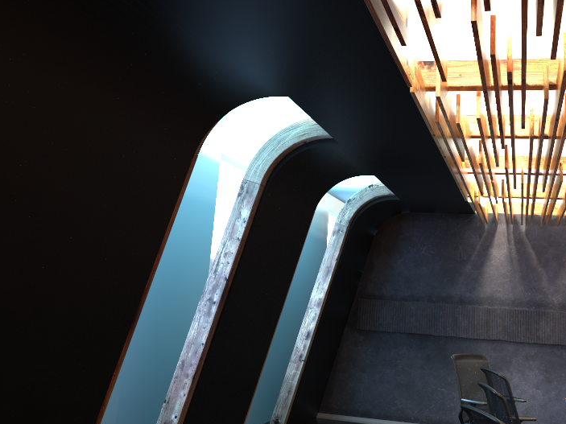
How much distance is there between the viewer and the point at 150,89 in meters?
4.08

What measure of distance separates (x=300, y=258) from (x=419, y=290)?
6.47ft

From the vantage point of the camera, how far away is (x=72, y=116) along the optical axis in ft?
11.9

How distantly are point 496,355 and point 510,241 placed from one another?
5.26 ft

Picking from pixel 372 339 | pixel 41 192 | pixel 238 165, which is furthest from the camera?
pixel 372 339

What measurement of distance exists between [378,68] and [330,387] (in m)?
7.57

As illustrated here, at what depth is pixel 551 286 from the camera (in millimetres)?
9961

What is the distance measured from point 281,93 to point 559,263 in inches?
266

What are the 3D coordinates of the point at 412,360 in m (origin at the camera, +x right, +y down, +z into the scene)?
(1.88, 2.14, 10.45)

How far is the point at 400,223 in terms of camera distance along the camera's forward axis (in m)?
10.8

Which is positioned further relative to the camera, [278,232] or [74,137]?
[278,232]

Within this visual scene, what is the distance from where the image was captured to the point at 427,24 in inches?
117

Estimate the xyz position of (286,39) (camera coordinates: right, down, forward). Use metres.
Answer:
(0.01, -0.91, 3.66)

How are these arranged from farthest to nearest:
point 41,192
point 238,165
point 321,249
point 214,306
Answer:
point 321,249
point 238,165
point 214,306
point 41,192

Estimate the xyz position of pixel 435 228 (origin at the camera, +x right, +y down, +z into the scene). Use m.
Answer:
(2.28, 0.25, 10.58)

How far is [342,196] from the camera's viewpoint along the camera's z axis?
43.1 feet

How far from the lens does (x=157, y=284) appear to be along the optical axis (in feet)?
23.1

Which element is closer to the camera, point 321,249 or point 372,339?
point 372,339

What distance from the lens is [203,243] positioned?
26.1 feet

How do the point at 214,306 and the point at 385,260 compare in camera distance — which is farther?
the point at 385,260

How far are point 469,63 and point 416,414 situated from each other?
7.11 meters

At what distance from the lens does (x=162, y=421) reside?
20.4 ft

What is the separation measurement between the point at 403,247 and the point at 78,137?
299 inches
